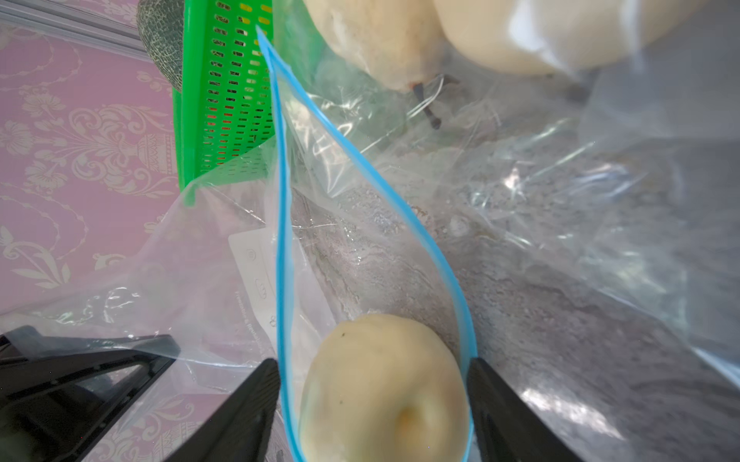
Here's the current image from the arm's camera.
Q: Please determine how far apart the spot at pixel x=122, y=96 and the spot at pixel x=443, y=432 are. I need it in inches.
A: 29.1 in.
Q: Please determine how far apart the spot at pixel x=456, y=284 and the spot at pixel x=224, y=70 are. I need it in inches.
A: 7.9 in.
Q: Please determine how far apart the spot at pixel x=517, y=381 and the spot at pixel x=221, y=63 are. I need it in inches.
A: 9.6 in.
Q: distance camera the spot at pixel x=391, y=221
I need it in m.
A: 0.168 m.
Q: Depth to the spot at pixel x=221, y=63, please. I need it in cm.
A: 17.7 cm.
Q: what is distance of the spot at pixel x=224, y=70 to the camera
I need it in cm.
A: 18.1 cm.
